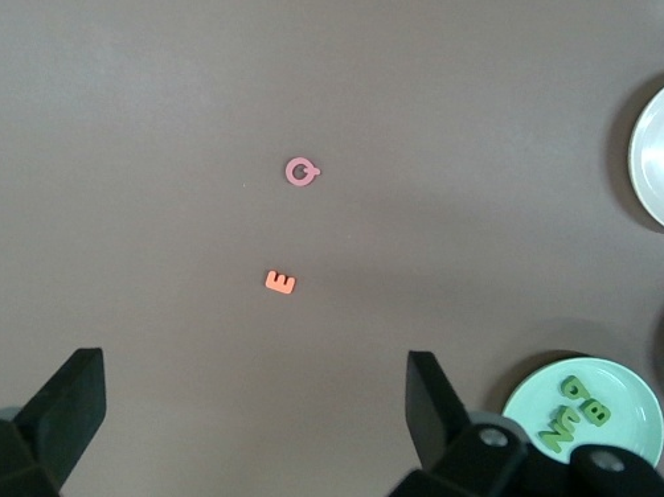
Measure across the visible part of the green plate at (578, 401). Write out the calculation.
Real size ≈ 18.3 cm
Opposite edges: (505, 407), (660, 412)
Size in the image = √((660 − 505)² + (412 − 407)²) = 155 px
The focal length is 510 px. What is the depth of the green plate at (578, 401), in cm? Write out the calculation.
Distance from the camera = focal length × real size / size in the image = 510 × 18.3 / 155 = 60.2 cm
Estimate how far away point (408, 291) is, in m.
0.611
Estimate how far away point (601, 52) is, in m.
0.585
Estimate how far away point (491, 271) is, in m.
0.610
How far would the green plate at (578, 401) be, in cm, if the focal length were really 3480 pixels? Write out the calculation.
Distance from the camera = focal length × real size / size in the image = 3480 × 18.3 / 155 = 410.9 cm
